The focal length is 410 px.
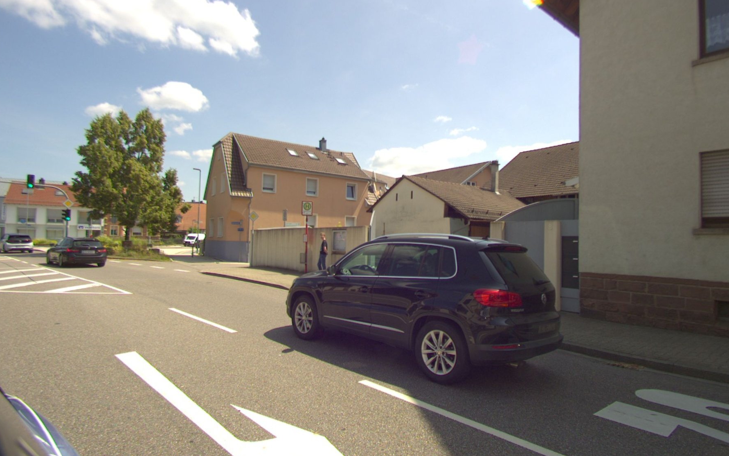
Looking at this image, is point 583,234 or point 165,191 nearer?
point 583,234

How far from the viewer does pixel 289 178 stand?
1236 inches

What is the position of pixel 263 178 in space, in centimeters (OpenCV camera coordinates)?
(-751, -359, 3041)

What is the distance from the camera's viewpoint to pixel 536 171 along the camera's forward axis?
107 ft

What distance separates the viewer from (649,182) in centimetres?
763

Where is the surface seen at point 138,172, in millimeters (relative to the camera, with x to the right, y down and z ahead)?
(-15852, -3790, 28867)

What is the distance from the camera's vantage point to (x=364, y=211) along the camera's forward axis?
116ft

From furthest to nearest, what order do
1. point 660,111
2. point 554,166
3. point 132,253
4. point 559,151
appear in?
1. point 559,151
2. point 554,166
3. point 132,253
4. point 660,111

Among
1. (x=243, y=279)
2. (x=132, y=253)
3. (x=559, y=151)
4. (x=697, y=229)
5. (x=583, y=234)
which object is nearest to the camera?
(x=697, y=229)

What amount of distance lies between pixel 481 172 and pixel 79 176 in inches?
1420

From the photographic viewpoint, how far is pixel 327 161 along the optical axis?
116 ft

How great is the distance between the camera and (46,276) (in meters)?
15.5

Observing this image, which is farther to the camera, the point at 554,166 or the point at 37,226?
the point at 37,226

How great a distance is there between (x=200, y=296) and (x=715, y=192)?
37.5 feet

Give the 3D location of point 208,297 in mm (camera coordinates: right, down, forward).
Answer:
(-4145, 1803, 10898)

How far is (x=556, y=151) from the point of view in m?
34.6

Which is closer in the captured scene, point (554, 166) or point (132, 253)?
point (132, 253)

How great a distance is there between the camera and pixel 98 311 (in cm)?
822

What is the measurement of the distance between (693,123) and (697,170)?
836mm

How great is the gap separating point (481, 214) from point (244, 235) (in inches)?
656

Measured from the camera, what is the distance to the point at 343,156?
1526 inches

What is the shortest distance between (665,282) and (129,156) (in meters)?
35.7

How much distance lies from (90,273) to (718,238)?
20.6 m
